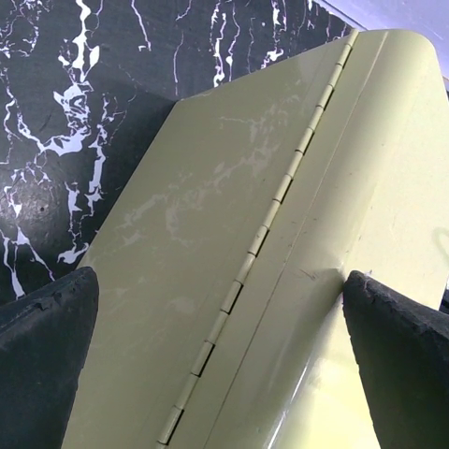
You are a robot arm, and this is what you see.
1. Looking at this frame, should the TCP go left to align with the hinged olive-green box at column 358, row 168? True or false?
False
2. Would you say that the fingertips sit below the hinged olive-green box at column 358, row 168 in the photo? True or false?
True
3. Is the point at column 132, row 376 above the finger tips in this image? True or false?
False
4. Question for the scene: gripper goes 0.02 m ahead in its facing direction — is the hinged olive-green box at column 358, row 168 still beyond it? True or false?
True
